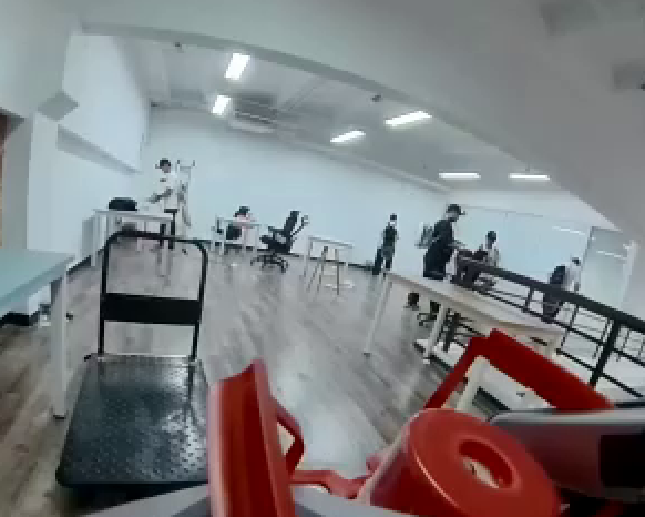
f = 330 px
how far is the spot at pixel 322,298 from the spot at pixel 541,205 in real life
No need to be exact.
~4.8 metres

Camera-to-spot at pixel 309,194 range? No need to be exact.
~6.8 metres

Using depth, how far is the spot at pixel 83,256 from the spot at pixel 36,356? No need to be exact.
~2.4 metres

Which is farther from the spot the photo was taken from, the spot at pixel 36,356 or the spot at pixel 145,74?
The spot at pixel 145,74

Determine whether the spot at pixel 83,256 is located at a distance greater than 2 metres from the camera. (yes/no)
Yes

